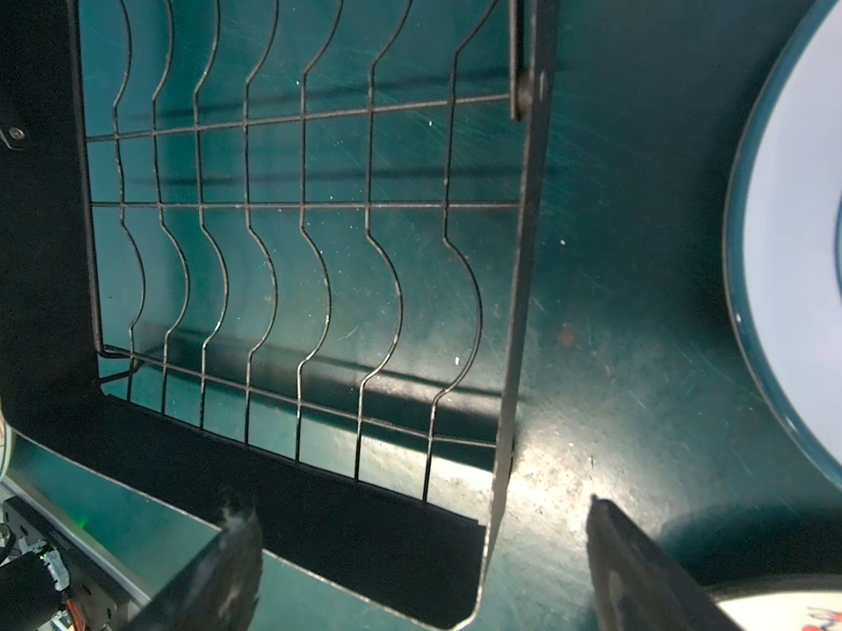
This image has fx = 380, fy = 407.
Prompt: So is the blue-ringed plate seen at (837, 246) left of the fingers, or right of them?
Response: right

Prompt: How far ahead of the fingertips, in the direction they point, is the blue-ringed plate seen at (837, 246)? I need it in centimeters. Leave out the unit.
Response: 5.2

